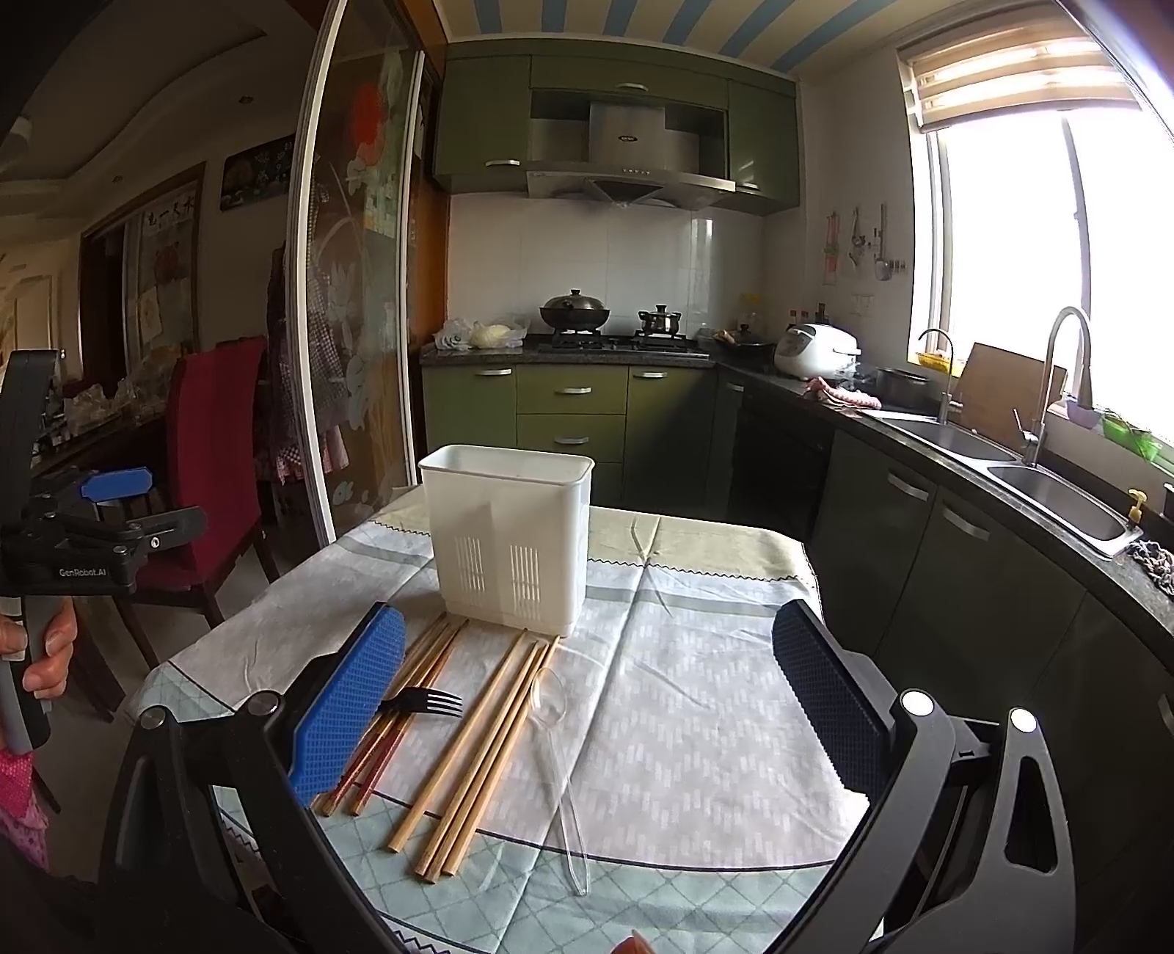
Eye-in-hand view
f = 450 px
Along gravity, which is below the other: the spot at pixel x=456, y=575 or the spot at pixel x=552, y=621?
spot at pixel x=552, y=621
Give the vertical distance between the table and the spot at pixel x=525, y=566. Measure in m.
0.076
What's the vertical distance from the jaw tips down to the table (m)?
0.202
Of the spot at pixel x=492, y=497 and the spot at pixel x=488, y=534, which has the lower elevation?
spot at pixel x=488, y=534
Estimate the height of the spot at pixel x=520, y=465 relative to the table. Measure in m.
0.144
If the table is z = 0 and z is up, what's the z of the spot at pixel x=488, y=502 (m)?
0.133
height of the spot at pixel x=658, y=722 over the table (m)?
0.000
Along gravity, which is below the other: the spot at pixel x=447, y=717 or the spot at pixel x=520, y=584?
spot at pixel x=447, y=717
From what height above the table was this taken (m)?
0.285
